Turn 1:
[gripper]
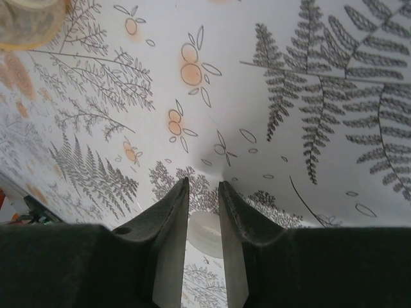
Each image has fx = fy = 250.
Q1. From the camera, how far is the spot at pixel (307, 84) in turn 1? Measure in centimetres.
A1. around 9.5cm

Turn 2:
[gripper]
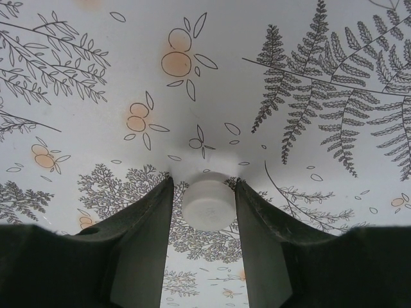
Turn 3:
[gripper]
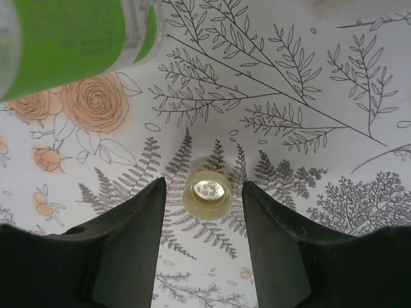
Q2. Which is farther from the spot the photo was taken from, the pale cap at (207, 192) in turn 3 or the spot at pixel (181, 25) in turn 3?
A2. the pale cap at (207, 192) in turn 3

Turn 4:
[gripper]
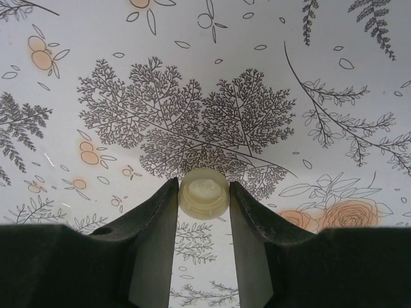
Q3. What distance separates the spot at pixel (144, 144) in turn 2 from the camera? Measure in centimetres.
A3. around 13.3cm

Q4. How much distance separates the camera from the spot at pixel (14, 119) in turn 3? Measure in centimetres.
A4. around 15.4cm

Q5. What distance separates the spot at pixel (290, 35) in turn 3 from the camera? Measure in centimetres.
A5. around 11.7cm

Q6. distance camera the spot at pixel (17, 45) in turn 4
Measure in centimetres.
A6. around 12.7cm

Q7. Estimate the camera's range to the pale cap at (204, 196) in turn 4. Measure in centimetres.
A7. around 14.7cm

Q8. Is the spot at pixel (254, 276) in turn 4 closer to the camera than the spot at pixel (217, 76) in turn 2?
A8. yes

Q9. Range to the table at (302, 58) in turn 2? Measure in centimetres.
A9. around 10.6cm

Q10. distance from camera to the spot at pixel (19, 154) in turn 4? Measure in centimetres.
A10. around 16.0cm

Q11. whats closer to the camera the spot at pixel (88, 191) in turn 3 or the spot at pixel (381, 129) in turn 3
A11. the spot at pixel (381, 129) in turn 3

